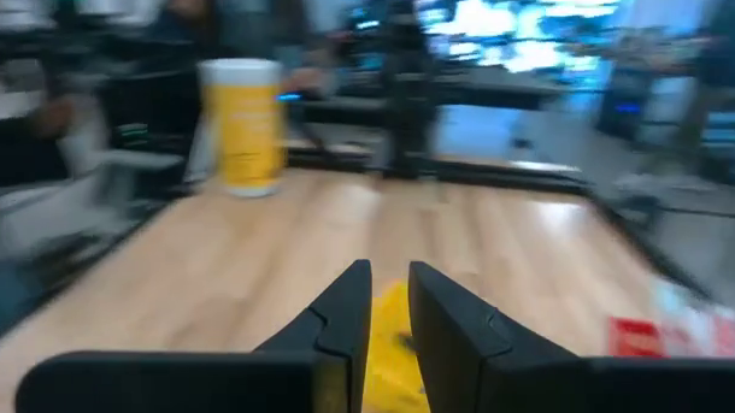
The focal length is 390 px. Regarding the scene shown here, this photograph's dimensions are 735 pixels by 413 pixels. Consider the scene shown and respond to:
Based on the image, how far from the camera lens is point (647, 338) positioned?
355mm

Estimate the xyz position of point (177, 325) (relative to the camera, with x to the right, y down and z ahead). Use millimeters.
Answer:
(-191, 120, 388)

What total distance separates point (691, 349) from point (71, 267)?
60.9 centimetres

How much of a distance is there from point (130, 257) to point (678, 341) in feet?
1.936

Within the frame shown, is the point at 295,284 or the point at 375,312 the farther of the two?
the point at 295,284

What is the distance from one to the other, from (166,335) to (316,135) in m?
0.519

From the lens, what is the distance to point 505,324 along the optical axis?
0.234ft

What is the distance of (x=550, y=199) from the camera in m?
0.740

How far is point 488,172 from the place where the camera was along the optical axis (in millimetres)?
801

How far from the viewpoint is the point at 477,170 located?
80.4cm

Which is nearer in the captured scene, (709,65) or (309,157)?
(309,157)

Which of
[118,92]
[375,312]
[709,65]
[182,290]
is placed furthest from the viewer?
[709,65]

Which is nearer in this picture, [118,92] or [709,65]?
[118,92]

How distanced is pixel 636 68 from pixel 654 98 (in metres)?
0.314

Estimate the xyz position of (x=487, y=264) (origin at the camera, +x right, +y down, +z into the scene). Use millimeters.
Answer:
(161, 78, 527)

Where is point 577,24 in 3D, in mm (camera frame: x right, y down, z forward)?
(1899, -1643, 3534)

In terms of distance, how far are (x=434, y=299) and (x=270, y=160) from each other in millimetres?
598

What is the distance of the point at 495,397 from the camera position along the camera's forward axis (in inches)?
2.55

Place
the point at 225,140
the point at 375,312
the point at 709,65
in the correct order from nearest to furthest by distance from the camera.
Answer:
the point at 375,312, the point at 225,140, the point at 709,65

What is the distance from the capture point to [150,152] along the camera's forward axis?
0.827m

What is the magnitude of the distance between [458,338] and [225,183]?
636 mm

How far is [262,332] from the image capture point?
0.387 meters

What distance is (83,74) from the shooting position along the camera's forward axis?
765mm
